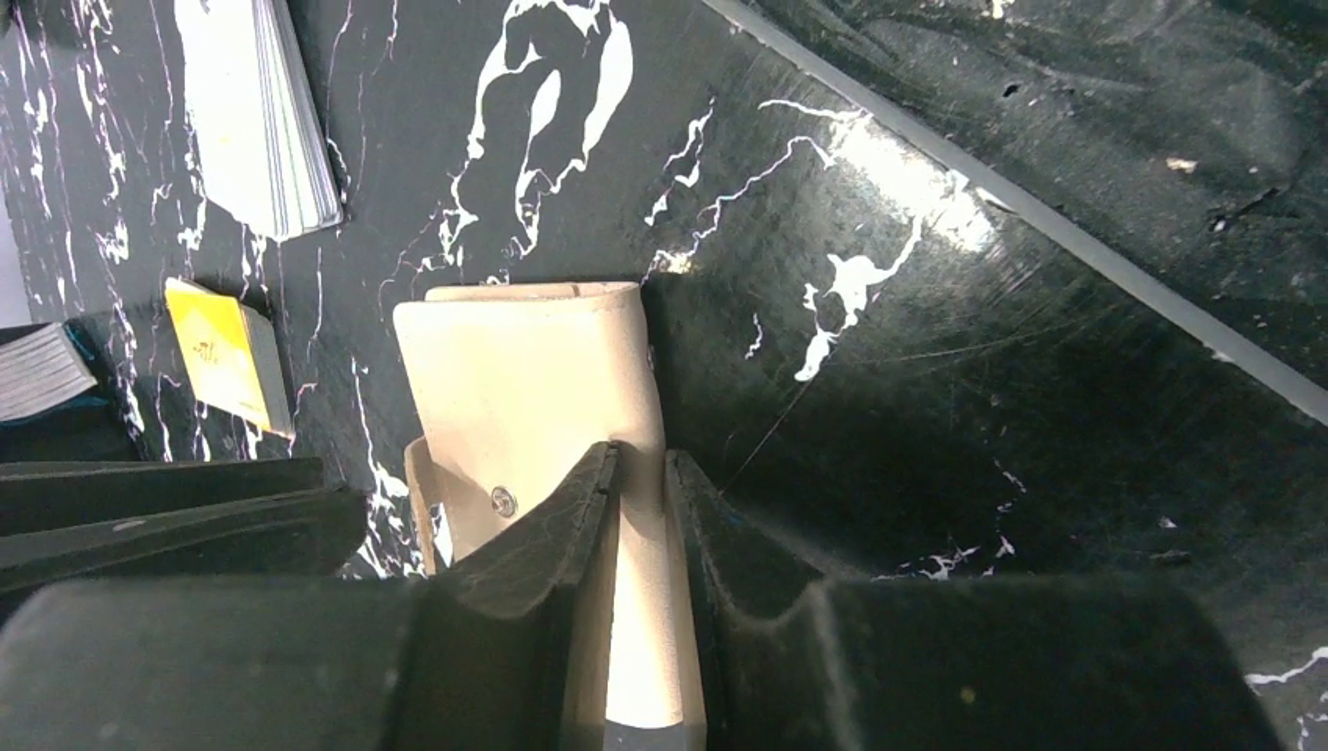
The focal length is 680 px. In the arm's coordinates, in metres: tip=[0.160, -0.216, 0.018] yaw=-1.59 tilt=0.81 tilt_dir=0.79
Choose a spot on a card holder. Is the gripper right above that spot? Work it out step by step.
Card holder: at (523, 368)
Where the gripper would land: (640, 462)
Gap right in the image ≈ -0.028 m
Gap up in the image ≈ 0.017 m
Image right, in the arm's axes = (cos(yaw), sin(yaw)) = (cos(-1.59), sin(-1.59)) = (-0.019, -1.000)
Image up, in the arm's axes = (-sin(yaw), cos(yaw)) = (1.000, -0.019)
Move = gap right × image right + gap up × image up = -0.028 × (-0.019, -1.000) + 0.017 × (1.000, -0.019) = (0.018, 0.028) m
Goal = tip + move = (0.160, -0.216) + (0.018, 0.028) = (0.178, -0.188) m
Length of the move = √(0.018² + 0.028²) = 0.033 m
Lined up (within 0.02 m)? 0.033 ≥ 0.02, so no
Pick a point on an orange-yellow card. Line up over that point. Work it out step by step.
Orange-yellow card: at (227, 352)
Where the gripper would land: (640, 462)
Gap right in the image ≈ -0.222 m
Gap up in the image ≈ -0.017 m (measured parallel to the ground, though from here the point appears above the landing spot)
Image right, in the arm's axes = (cos(yaw), sin(yaw)) = (cos(-1.59), sin(-1.59)) = (-0.019, -1.000)
Image up, in the arm's axes = (-sin(yaw), cos(yaw)) = (1.000, -0.019)
Move = gap right × image right + gap up × image up = -0.222 × (-0.019, -1.000) + (-0.017) × (1.000, -0.019) = (-0.013, 0.222) m
Goal = tip + move = (0.160, -0.216) + (-0.013, 0.222) = (0.147, 0.006) m
Length of the move = √((-0.013)² + 0.222²) = 0.222 m
Lined up before the move (within 0.02 m)? 0.222 ≥ 0.02, so no
